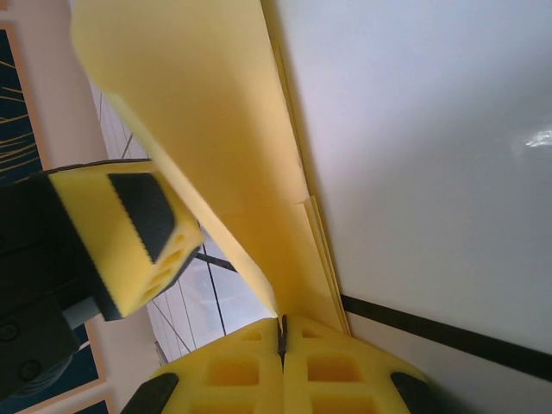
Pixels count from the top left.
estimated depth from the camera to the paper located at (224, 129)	8.0 cm
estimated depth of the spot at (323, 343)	7.4 cm
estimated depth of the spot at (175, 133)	8.1 cm
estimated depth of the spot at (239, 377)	7.2 cm
